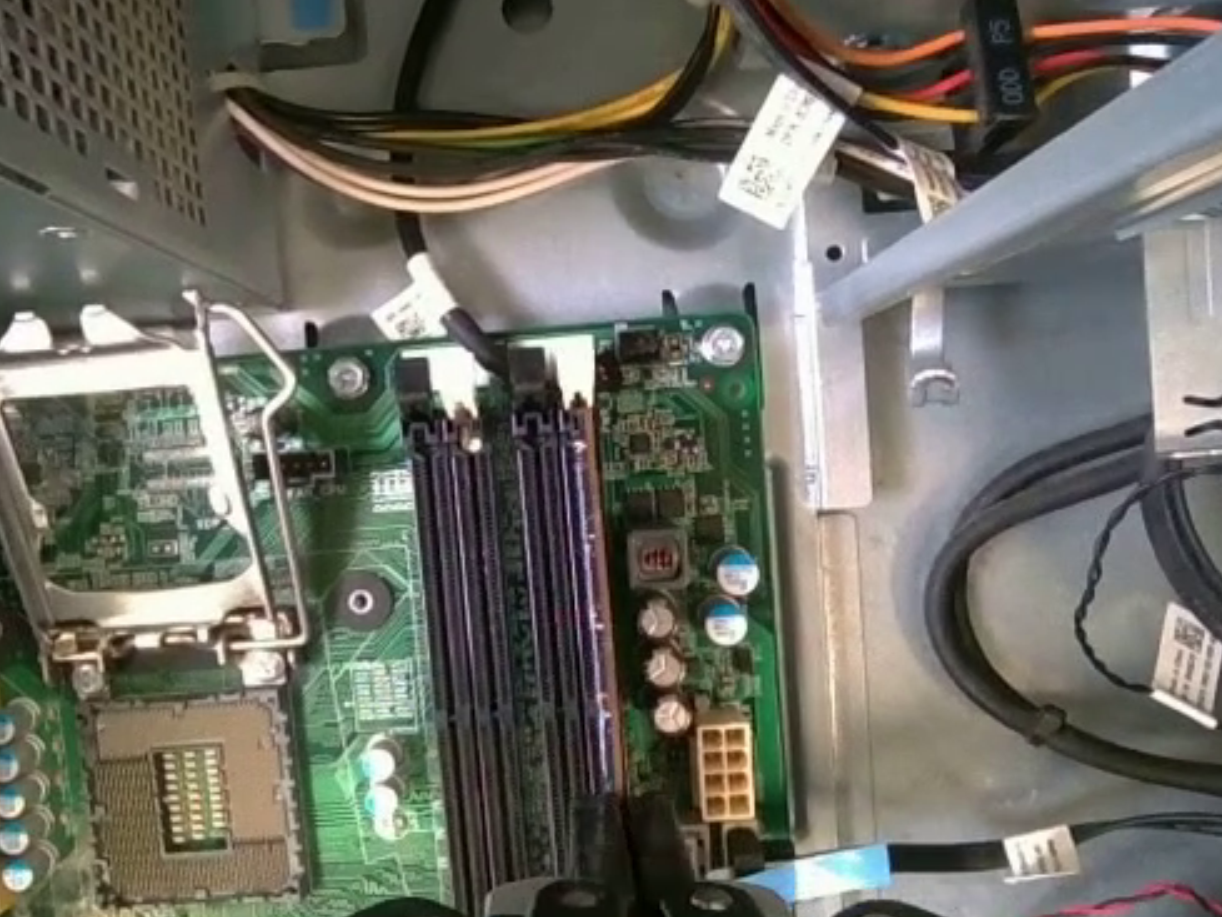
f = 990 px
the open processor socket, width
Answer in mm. 39 millimeters
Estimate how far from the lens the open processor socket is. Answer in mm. 197 millimeters
